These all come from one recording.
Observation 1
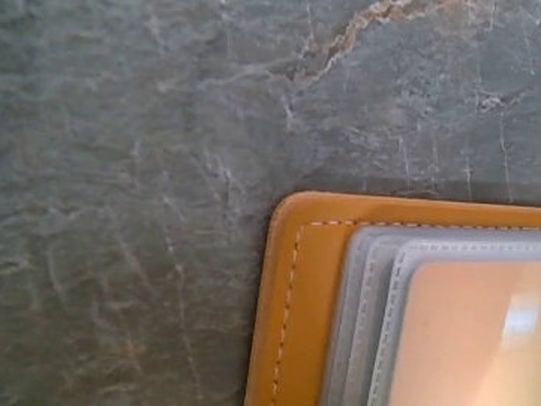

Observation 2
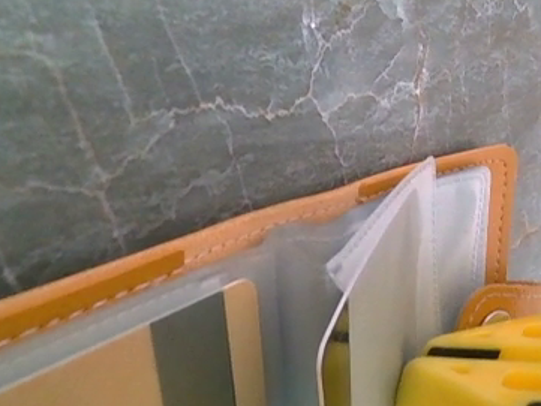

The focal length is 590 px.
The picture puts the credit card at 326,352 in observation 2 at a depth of 9.5 centimetres.
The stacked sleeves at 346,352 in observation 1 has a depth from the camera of 8.4 centimetres.
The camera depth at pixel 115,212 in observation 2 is 8.2 centimetres.
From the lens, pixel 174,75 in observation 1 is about 7.1 centimetres away.
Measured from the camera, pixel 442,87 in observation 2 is 13.0 centimetres away.
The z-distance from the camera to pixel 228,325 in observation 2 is 8.7 centimetres.
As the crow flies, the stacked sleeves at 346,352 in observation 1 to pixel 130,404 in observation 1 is 3.1 centimetres.
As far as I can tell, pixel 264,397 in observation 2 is 9.4 centimetres from the camera.
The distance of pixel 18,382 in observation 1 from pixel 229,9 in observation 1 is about 5.0 centimetres.
